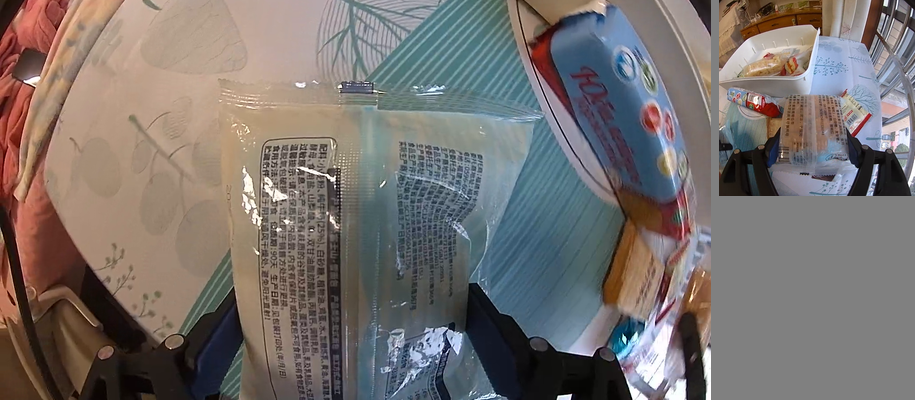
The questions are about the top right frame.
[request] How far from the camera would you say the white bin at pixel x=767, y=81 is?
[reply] 138mm
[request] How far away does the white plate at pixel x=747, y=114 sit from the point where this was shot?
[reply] 193mm
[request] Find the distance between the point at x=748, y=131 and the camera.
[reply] 172mm
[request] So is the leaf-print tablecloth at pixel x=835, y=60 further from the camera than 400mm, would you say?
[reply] no
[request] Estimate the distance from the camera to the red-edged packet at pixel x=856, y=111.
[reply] 179mm
